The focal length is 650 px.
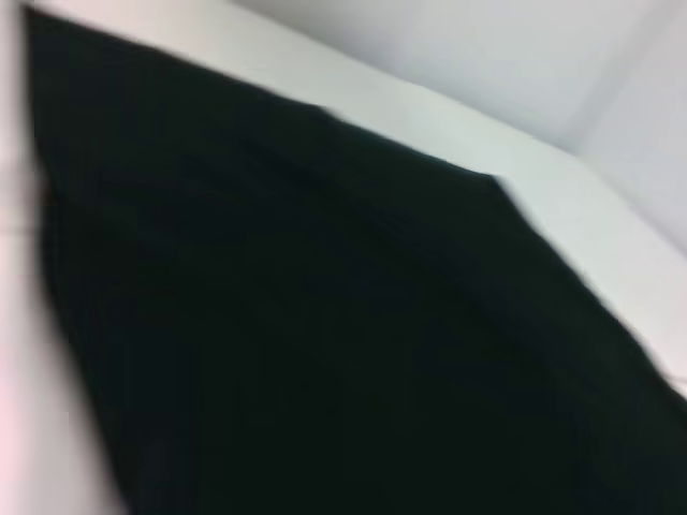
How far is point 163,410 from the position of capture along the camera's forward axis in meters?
0.259

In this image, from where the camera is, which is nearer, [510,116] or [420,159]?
[420,159]

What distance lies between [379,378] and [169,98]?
0.886 ft

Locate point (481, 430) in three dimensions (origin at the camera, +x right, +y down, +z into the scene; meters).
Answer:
(0.079, 0.093, 0.358)

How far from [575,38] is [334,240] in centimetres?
76.3

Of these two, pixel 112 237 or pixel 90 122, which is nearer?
pixel 112 237

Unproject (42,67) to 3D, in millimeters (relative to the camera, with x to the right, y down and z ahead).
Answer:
(-190, -126, 428)

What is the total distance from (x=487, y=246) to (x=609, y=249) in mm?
276

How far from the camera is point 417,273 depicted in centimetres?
46.5

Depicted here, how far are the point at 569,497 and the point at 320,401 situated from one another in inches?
5.92

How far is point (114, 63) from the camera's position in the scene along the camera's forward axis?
482mm

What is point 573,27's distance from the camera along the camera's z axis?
1009 mm

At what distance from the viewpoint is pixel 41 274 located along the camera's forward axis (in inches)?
11.34

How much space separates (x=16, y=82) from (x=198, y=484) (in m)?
0.288

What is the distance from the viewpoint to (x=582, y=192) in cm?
93.6

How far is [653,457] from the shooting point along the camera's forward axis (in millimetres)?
432

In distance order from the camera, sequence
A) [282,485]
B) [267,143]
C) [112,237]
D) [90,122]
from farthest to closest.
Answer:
[267,143] > [90,122] > [112,237] > [282,485]

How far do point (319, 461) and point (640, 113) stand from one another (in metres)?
0.968

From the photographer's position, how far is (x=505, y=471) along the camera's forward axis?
34.1 centimetres

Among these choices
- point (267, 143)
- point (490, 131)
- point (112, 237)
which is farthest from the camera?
point (490, 131)

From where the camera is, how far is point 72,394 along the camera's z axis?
0.812 ft

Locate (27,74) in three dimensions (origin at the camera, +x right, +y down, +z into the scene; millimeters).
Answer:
(-193, -117, 413)
